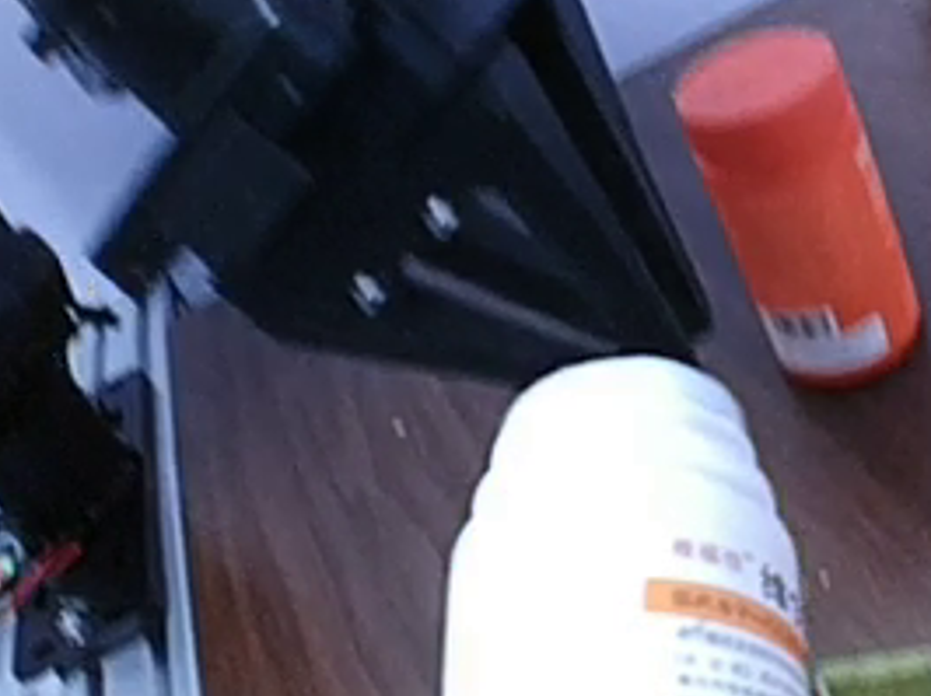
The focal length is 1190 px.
Input: For my lab report, what is the width of the orange bottle at (768,106)? Give it in centimeters.
Output: Approximately 5.0 centimetres.
Input: Would you say the orange bottle at (768,106) or the orange label at (698,603) is farther from the camera?
Output: The orange bottle.
Input: Compute the real length of the orange bottle at (768,106). Give it in centimeters.
Output: Approximately 12.0 centimetres.
